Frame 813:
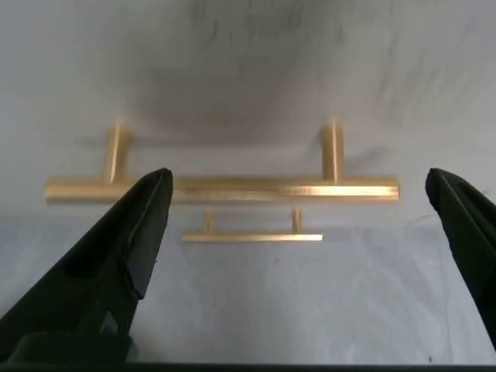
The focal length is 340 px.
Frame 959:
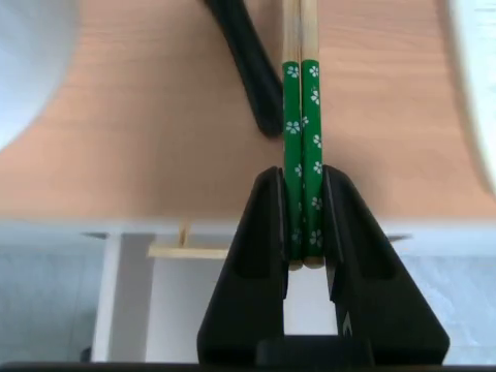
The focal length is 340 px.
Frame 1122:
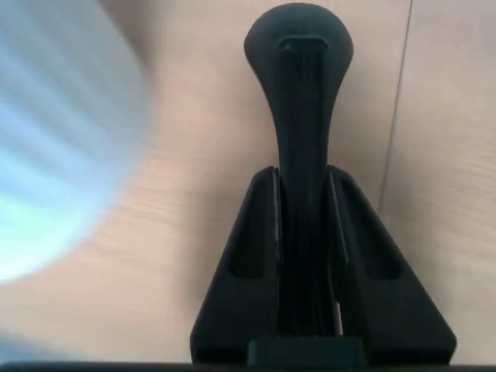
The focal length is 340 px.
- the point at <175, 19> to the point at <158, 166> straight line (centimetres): 9.8
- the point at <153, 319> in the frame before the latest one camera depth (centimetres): 52.4
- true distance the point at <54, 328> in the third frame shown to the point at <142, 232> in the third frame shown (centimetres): 5.5
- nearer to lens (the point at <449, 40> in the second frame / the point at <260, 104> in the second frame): point at <260, 104> in the second frame
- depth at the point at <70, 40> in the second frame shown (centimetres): 19.2
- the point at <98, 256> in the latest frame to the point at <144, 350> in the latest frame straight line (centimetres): 5.0
